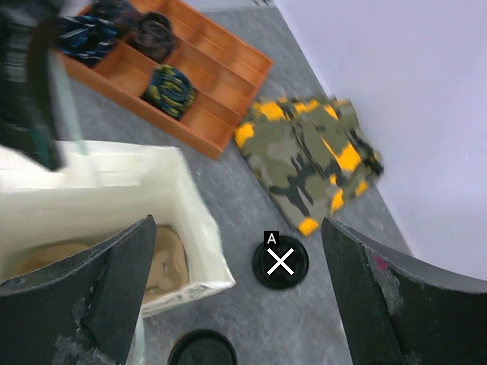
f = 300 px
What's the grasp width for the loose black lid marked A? 3.8 in
